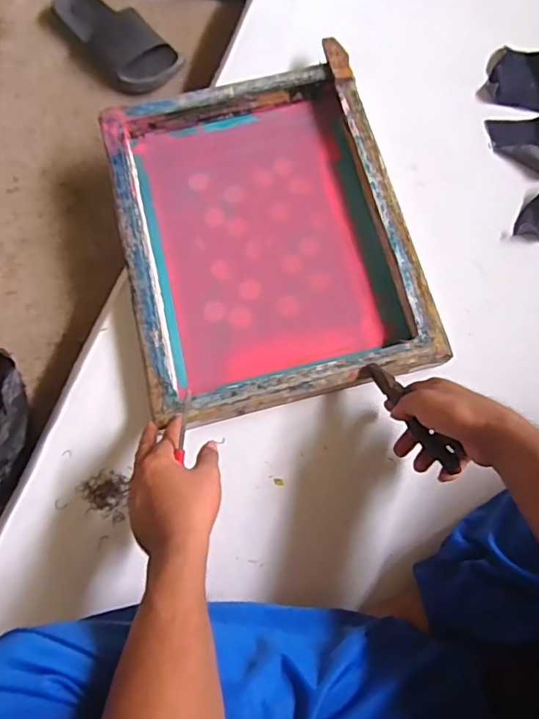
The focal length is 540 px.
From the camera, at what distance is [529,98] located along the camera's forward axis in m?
0.756

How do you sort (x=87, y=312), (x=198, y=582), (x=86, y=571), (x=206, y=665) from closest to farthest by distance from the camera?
(x=206, y=665), (x=198, y=582), (x=86, y=571), (x=87, y=312)

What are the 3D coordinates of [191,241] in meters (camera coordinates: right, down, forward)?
(-0.105, -0.160, 0.722)

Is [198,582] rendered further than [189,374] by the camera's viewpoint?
No

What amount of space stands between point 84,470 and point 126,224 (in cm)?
30.8

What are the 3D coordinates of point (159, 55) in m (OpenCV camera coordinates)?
(-0.181, -0.502, 0.869)

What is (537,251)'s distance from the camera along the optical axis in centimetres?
68.8

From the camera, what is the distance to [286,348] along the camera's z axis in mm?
688

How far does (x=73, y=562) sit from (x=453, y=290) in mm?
558

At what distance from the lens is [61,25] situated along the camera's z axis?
899 millimetres

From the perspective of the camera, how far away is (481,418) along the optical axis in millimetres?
477

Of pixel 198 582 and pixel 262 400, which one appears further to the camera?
pixel 262 400

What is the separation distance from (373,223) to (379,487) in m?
0.337

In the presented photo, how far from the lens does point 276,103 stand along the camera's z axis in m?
0.750

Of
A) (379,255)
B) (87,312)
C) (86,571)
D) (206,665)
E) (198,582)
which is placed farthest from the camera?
(87,312)

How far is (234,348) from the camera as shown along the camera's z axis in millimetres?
687

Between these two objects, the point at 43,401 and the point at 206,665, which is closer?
the point at 206,665

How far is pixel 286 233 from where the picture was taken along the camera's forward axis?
2.377 feet

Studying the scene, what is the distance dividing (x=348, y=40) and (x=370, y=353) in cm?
51.6

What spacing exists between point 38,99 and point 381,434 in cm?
78.2

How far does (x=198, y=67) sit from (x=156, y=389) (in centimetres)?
56.9

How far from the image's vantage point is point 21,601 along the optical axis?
0.607 metres

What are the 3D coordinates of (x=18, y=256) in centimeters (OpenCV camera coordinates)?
(-37.3, -15.4, 81.1)
